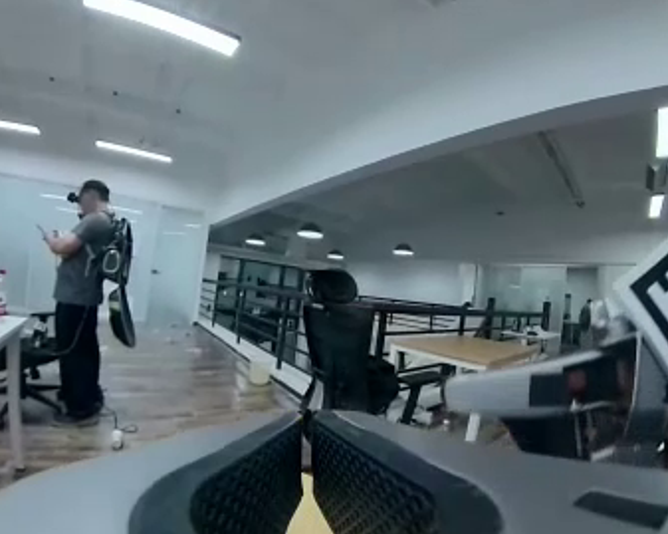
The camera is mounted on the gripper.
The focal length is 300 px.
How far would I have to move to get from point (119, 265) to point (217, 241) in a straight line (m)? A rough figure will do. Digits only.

4.1

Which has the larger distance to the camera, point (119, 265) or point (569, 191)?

point (569, 191)

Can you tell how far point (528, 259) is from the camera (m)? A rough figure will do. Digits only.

5.9

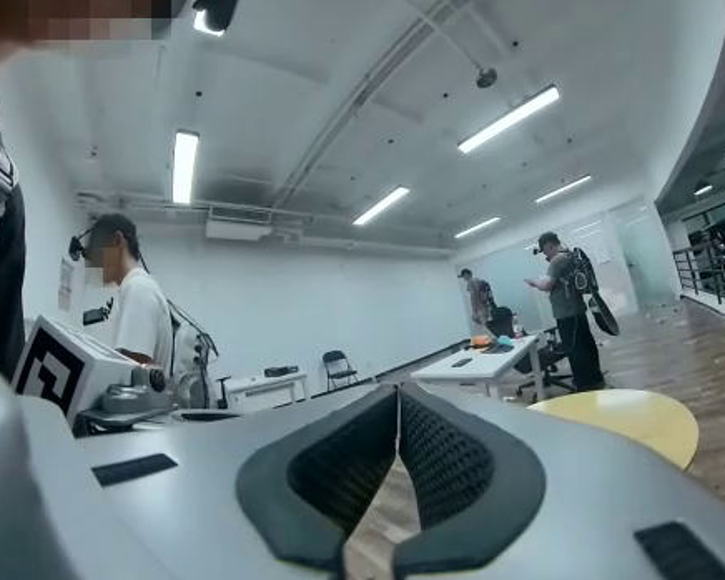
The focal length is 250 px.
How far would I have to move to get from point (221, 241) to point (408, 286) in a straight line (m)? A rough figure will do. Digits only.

4.2

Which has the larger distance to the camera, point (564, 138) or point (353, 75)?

point (564, 138)

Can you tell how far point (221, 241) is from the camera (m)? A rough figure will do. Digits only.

4.2

